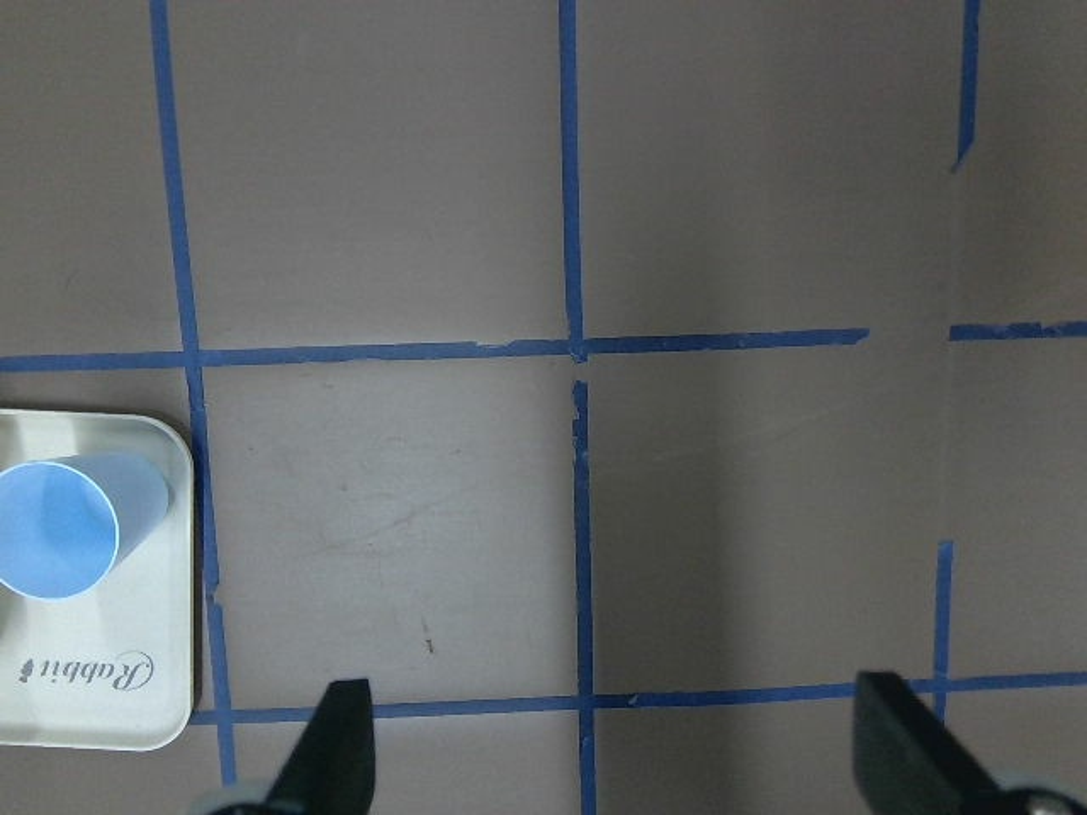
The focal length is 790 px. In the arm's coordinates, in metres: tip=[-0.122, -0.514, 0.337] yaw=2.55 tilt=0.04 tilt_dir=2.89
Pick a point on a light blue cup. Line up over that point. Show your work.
Light blue cup: at (77, 513)
Where the gripper would land: (552, 446)
Gap right in the image ~ -0.297 m
Gap up in the image ~ -0.032 m
Image right, in the arm's axes = (cos(yaw), sin(yaw)) = (cos(2.55), sin(2.55)) = (-0.830, 0.558)
Image up, in the arm's axes = (-sin(yaw), cos(yaw)) = (-0.558, -0.830)
Move = gap right * image right + gap up * image up = -0.297 * (-0.830, 0.558) + (-0.032) * (-0.558, -0.830) = (0.264, -0.139) m
Goal = tip + move = (-0.122, -0.514) + (0.264, -0.139) = (0.142, -0.653) m
Distance to move = sqrt(0.264**2 + (-0.139)**2) = 0.298 m
Lined up to begin with (within 0.02 m)? 0.298 >= 0.02, so no
